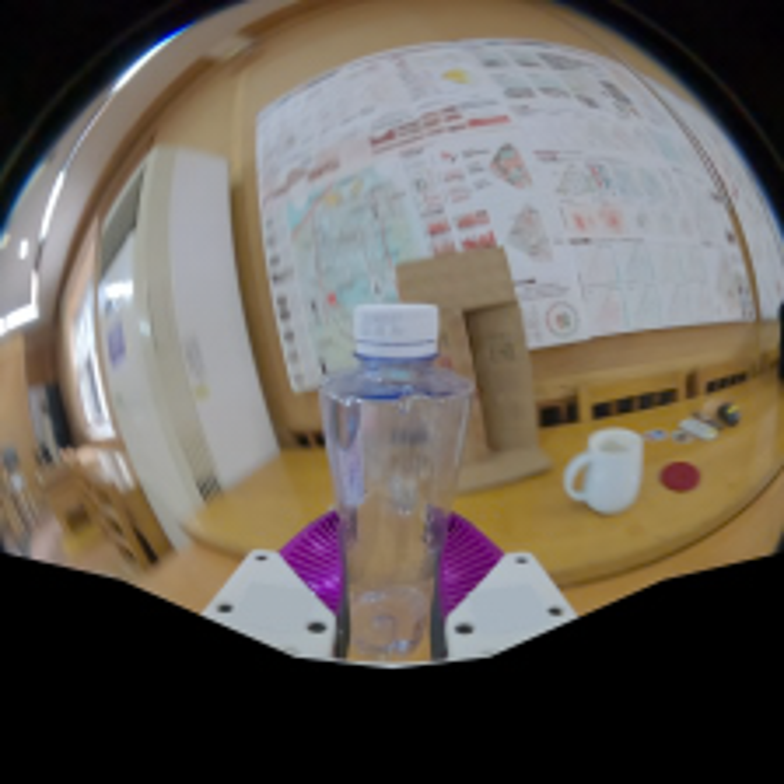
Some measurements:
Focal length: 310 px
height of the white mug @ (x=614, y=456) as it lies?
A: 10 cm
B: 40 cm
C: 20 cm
A
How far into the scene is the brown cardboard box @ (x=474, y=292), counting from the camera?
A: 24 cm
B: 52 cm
B
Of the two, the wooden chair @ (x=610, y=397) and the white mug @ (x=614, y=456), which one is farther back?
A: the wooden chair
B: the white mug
A
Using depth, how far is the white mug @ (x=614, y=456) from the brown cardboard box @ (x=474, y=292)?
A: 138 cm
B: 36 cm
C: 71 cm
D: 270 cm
B
